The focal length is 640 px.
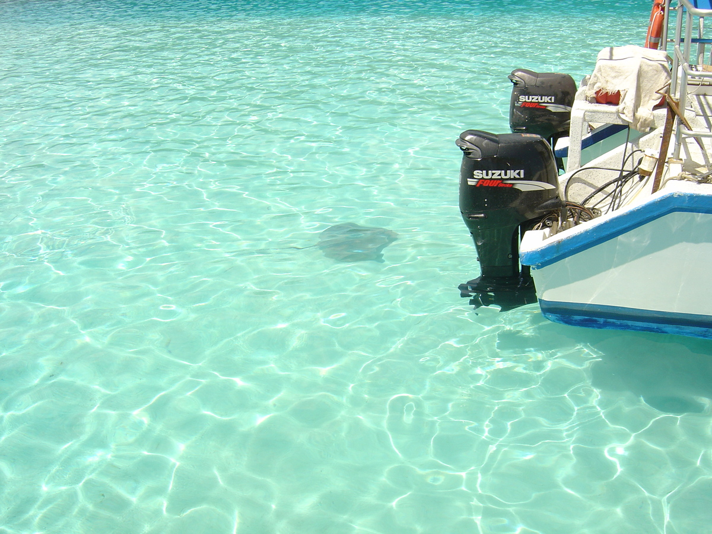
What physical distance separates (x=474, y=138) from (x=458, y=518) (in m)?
1.88

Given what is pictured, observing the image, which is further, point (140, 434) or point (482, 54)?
point (482, 54)

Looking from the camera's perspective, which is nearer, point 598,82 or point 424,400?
point 424,400

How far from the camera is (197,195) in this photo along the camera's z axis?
5.91m

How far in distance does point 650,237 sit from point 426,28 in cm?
1108

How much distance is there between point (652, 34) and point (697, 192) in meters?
3.91

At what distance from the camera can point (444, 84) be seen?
8969 millimetres

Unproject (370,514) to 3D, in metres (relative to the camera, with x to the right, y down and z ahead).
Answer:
(0.06, 1.06, 2.73)

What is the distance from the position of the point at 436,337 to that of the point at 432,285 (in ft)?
1.92

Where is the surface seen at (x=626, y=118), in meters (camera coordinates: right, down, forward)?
(1.61, -0.88, 3.79)

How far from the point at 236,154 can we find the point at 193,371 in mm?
3766

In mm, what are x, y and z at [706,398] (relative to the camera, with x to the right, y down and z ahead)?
(1736, 651, 3156)

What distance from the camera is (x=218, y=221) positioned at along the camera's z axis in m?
5.39

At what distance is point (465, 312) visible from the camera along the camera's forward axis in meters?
3.92

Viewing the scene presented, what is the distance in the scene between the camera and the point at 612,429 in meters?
3.04

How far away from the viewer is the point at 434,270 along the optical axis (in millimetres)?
4434

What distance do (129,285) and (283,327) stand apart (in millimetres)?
1282

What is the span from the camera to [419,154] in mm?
6598

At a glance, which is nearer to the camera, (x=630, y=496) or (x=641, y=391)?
(x=630, y=496)

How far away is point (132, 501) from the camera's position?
112 inches

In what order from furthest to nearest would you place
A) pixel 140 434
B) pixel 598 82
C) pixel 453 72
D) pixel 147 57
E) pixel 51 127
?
pixel 147 57, pixel 453 72, pixel 51 127, pixel 598 82, pixel 140 434

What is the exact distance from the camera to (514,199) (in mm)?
3357

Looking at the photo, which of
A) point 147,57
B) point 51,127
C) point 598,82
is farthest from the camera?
point 147,57
